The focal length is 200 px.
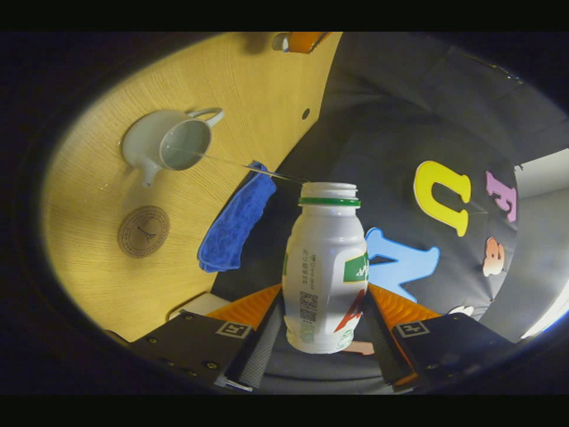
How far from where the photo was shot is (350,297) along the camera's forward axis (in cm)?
10.2

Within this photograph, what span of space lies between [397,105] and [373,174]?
1.317 feet

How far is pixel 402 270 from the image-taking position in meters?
0.46

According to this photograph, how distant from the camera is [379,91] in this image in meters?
0.62

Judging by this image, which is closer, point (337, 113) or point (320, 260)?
point (320, 260)

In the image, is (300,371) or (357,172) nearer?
(300,371)

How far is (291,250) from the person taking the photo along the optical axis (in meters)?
0.11

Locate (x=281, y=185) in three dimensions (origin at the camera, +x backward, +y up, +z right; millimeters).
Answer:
(-579, 96, -11)

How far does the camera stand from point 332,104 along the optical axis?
26.45 inches

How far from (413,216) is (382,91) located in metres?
0.63

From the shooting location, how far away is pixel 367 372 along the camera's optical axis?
0.34 m

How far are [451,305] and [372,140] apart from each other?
758 millimetres

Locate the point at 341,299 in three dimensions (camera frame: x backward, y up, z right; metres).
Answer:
(-0.101, -0.057, 0.032)

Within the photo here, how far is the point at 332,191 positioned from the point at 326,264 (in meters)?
0.04

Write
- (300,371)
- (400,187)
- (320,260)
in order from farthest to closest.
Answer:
(400,187)
(300,371)
(320,260)

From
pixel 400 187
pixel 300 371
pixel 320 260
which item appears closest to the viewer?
pixel 320 260

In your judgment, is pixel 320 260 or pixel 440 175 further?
pixel 440 175

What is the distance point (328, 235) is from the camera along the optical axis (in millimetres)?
101

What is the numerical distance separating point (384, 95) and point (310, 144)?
439mm

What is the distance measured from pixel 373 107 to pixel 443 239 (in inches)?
25.18

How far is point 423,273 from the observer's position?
445 millimetres

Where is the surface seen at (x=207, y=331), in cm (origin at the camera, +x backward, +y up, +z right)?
(-6.7, -5.8, -3.8)

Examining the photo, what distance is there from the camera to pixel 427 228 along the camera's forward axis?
1.604ft
